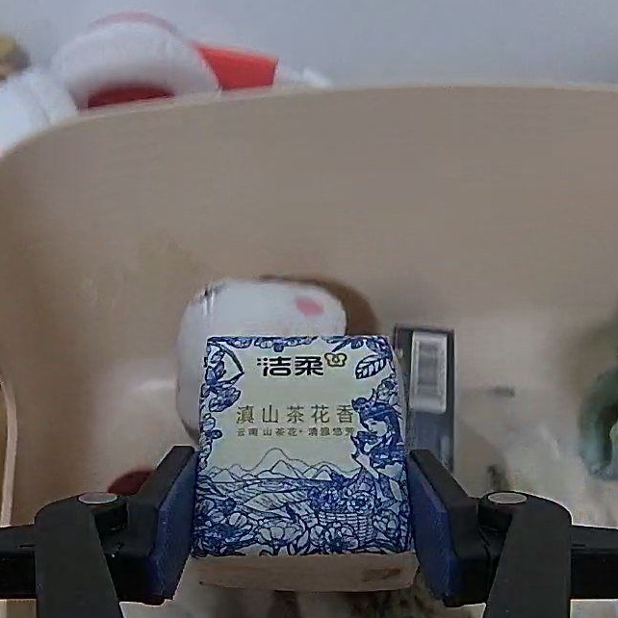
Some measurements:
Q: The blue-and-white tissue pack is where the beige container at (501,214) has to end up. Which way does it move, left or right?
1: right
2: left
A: 2
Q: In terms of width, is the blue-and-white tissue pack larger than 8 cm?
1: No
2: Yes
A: 1
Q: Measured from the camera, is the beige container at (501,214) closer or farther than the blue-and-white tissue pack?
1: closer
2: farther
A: 2
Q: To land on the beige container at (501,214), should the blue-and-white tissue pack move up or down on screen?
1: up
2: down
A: 1
